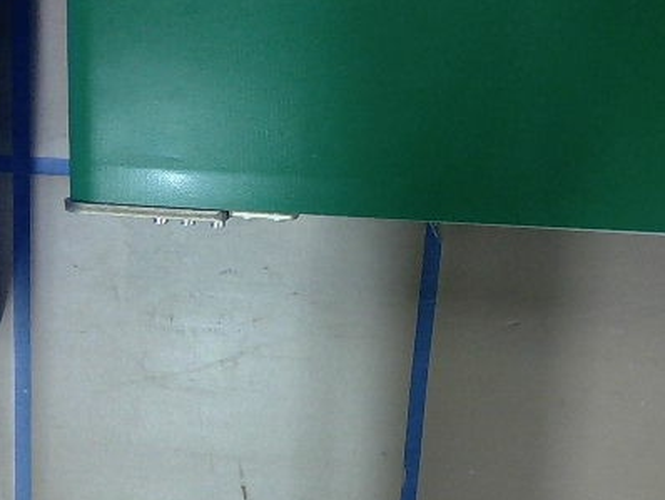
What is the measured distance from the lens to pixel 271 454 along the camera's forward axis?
18.84 inches

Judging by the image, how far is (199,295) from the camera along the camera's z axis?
0.461 metres

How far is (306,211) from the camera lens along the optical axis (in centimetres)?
37.8

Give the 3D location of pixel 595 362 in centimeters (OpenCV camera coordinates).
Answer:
(15.7, 6.7, 46.0)

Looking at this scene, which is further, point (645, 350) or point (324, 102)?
point (645, 350)

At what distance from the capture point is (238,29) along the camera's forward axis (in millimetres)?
365

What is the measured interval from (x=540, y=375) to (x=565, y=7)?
21.6 centimetres

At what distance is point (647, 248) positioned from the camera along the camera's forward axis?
446 millimetres

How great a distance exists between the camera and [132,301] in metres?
0.463

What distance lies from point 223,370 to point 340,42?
0.212 m

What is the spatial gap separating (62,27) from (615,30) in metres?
0.293

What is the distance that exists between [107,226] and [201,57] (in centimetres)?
13.5

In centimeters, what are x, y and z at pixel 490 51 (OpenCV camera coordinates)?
(7.4, -9.3, 36.3)

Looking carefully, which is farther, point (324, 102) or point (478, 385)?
point (478, 385)

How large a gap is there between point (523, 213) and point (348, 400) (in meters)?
0.167

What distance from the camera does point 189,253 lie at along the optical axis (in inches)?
17.98

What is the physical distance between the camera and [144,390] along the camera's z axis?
474 millimetres

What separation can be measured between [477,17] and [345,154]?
8.8 cm

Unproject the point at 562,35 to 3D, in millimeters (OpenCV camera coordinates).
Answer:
(107, -100, 360)

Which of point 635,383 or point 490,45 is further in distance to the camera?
point 635,383

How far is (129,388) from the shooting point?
1.555 ft
